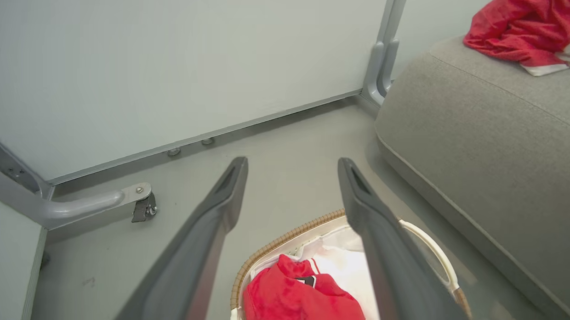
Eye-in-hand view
Question: What's the z-distance of the surface at [475, 304] from the camera? No need to be exact.
Answer: Approximately 41 cm

Question: What's the z-distance of the surface at [395, 195] from the camera? No need to be exact.
Answer: Approximately 58 cm

Question: What's the z-distance of the surface at [417, 37] from the camera? No need to be exact.
Answer: Approximately 74 cm

Question: What's the z-distance of the surface at [410, 187] from the camera? No need to be exact.
Answer: Approximately 59 cm

Question: What's the z-distance of the surface at [94, 303] from the camera? No need to be exact.
Answer: Approximately 42 cm

Question: What's the z-distance of the surface at [65, 40] from the camera? No need to be exact.
Answer: Approximately 36 cm

